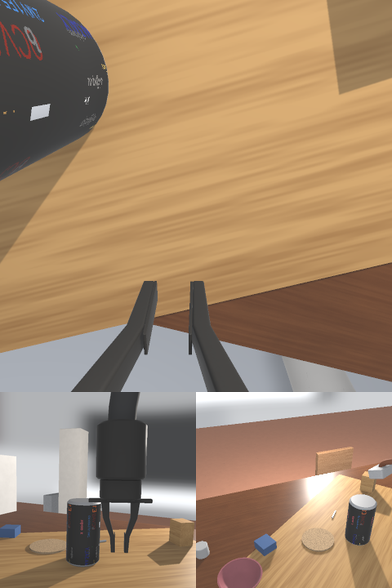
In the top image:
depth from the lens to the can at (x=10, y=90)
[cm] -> 6.8cm
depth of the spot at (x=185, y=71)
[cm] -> 15.2cm
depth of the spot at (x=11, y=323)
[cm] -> 20.8cm
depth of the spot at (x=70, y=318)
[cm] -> 20.7cm
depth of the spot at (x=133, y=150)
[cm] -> 16.6cm
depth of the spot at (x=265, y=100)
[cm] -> 15.7cm
